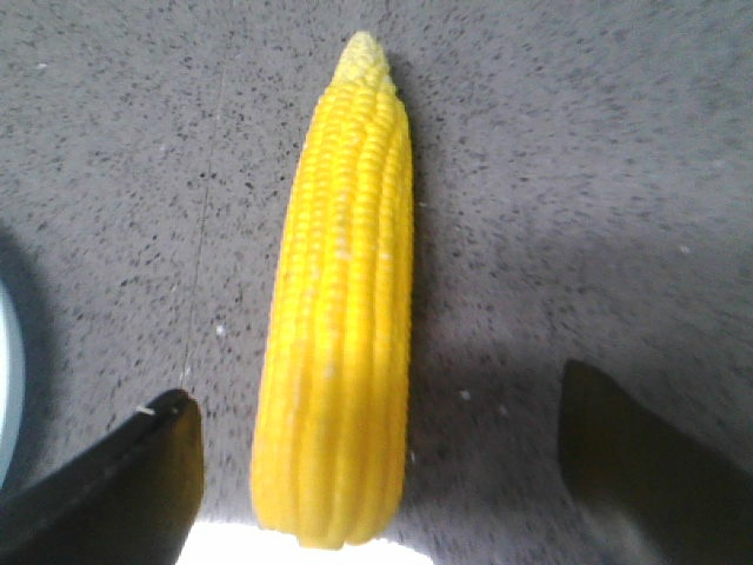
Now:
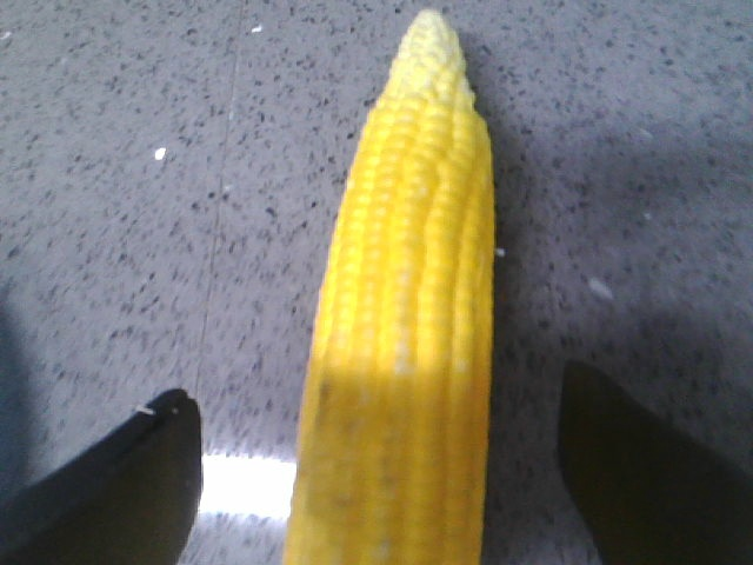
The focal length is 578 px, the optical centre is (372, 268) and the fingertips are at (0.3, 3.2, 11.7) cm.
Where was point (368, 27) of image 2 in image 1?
[322, 52]
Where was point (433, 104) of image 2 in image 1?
[363, 87]
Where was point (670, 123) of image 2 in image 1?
[542, 109]
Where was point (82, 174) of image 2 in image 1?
[100, 165]
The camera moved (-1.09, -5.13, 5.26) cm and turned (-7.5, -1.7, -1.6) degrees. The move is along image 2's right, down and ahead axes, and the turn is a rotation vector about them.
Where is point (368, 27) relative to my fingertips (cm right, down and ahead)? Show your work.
Match in image 1: (322, 52)
Lens distortion: small
Corrected for the turn = (322, 52) rotated by (7.5, 1.7, 1.6) degrees = (344, -40)
Disparity in y = -40 - 27 = -67 px
Pixels from centre = -40 - 268 = -308 px
Depth = (focal length * move down - pixels from centre * move ahead) / disparity = (578 * (-5.13) - (-308) * 5.26) / (-67) = (-2965.14 - (-1620.08)) / (-67) = -1345.06 / (-67) = 20.1 cm
Right of the camera = (x - centre x) * depth / focal length = (368 - 372) * 20.1 / 578 = -0.1 cm
Down from the camera = (y - centre y) * depth / focal length = (27 - 268) * 20.1 / 578 = -8.4 cm
Offset = (right, down, depth) - fingertips = (-0.1, -8.4, 20.1) - (0.3, 3.2, 11.7) = (-0.4, -11.6, 8.4) cm
Between the fingers? no
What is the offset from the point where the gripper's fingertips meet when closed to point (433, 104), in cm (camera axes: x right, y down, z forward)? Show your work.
Match in image 1: (363, 87)
Lens distortion: small
Corrected for the turn = (363, 87) rotated by (7.5, 1.7, 1.6) degrees = (387, 0)
Disparity in y = 0 - 104 = -104 px
Pixels from centre = 0 - 268 = -268 px
Depth = (focal length * move down - pixels from centre * move ahead) / disparity = (578 * (-5.13) - (-268) * 5.26) / (-104) = (-2965.14 - (-1409.68)) / (-104) = -1555.46 / (-104) = 15.0 cm
Right of the camera = (x - centre x) * depth / focal length = (433 - 372) * 15.0 / 578 = 1.6 cm
Down from the camera = (y - centre y) * depth / focal length = (104 - 268) * 15.0 / 578 = -4.3 cm
Offset = (right, down, depth) - fingertips = (1.6, -4.3, 15.0) - (0.3, 3.2, 11.7) = (1.3, -7.5, 3.3) cm
Between the fingers? no
